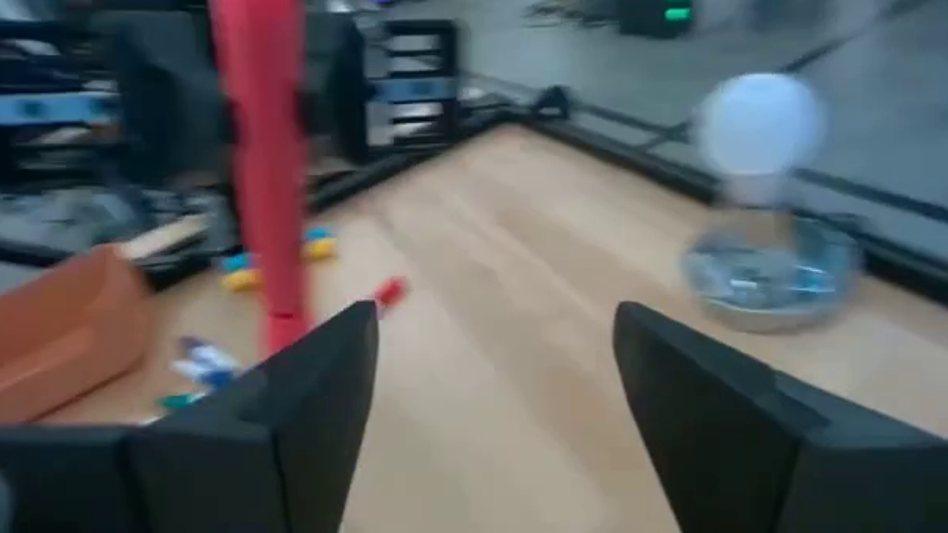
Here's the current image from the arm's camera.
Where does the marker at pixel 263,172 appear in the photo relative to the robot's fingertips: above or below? Above
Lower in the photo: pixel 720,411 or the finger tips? Pixel 720,411
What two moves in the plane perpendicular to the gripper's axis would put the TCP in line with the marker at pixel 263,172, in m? Left: 0.059 meters, up: 0.026 meters
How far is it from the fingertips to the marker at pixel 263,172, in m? Approximately 0.077 meters
